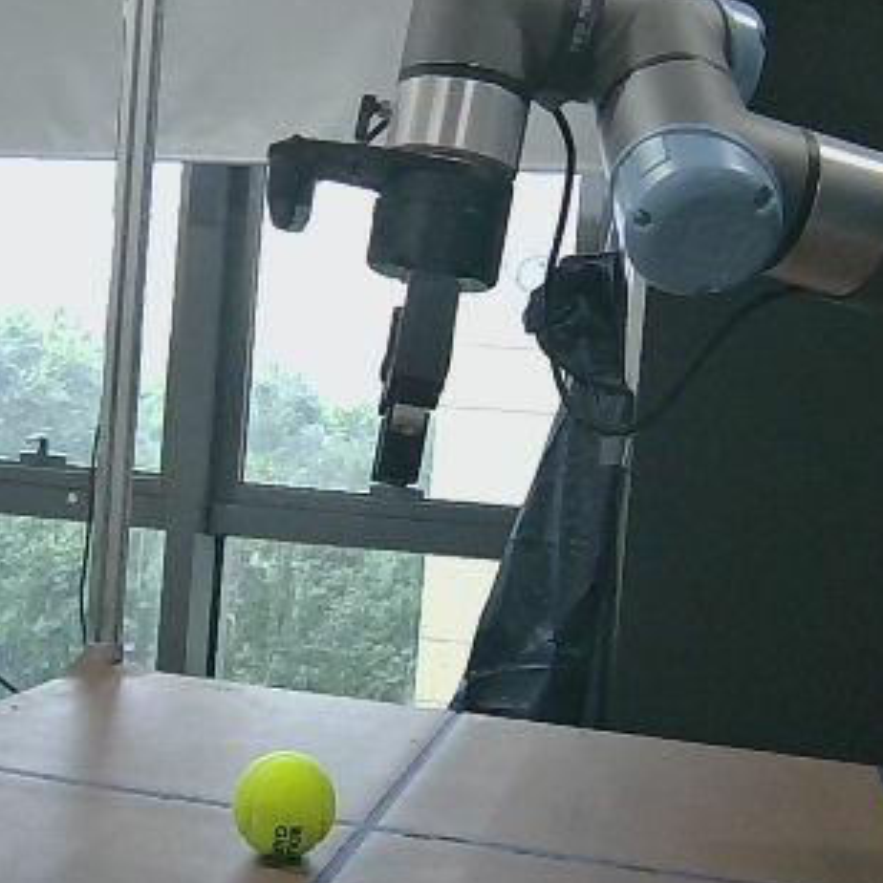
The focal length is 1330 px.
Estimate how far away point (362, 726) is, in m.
1.247
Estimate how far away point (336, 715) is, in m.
1.278
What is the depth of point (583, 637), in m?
2.328
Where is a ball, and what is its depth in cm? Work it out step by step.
Pixel: (285, 807)
Endpoints: (247, 840), (322, 765)
Size in the image = √((322 − 247)² + (840 − 765)²) = 106 px
Real size ≈ 6.7 cm
Distance from the camera = focal length × real size / size in the image = 1330 × 6.7 / 106 = 84.1 cm
